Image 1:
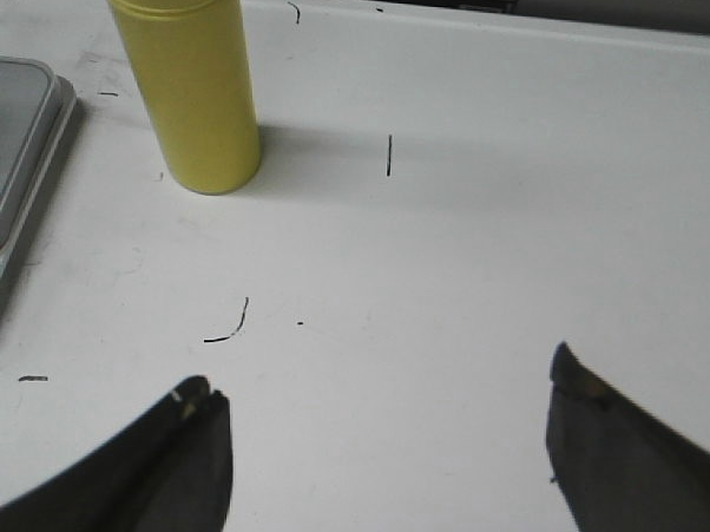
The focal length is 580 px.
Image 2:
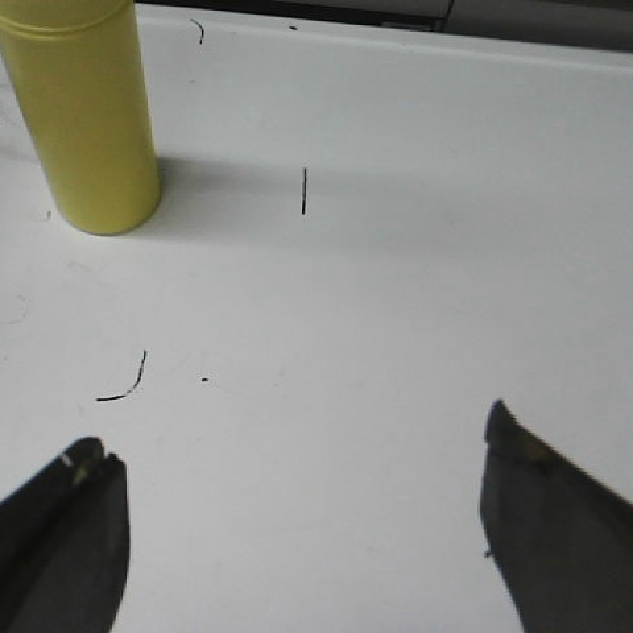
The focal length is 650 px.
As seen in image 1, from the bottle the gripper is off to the right.
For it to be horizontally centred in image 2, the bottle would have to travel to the right.
